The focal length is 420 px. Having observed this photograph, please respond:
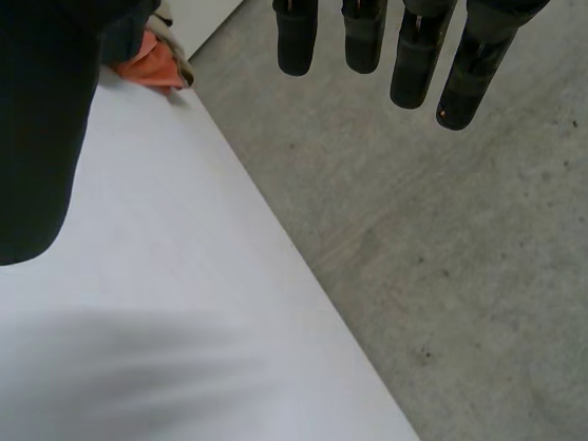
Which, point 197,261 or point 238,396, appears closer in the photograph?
point 238,396

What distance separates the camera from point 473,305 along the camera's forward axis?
1.896 ft

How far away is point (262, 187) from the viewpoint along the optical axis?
2.561 ft

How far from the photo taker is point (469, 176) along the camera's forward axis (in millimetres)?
616

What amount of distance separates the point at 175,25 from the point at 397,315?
715 millimetres

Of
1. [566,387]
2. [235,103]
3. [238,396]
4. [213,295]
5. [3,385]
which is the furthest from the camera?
[235,103]

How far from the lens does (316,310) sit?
58.4 cm

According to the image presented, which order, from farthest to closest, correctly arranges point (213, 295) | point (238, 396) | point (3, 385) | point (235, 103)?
point (235, 103), point (213, 295), point (238, 396), point (3, 385)

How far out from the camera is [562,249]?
1.785 ft

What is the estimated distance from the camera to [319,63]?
781mm

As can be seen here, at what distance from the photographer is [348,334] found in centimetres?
62.8

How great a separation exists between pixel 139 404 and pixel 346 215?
504 mm

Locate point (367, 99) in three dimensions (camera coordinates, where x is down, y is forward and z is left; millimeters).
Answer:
(-207, 719, -126)

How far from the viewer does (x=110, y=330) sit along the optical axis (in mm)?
254

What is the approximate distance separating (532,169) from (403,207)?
18.1 cm

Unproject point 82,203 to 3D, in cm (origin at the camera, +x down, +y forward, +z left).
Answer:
(-1.4, 31.7, 16.4)

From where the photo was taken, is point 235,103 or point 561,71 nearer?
point 561,71

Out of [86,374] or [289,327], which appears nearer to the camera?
[86,374]

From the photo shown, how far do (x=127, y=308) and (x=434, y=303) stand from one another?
0.454 meters

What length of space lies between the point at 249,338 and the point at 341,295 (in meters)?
0.309

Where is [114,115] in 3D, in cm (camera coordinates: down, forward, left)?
(-12.2, 47.5, 20.8)

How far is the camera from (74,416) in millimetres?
199

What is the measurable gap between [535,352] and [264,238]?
0.386 m
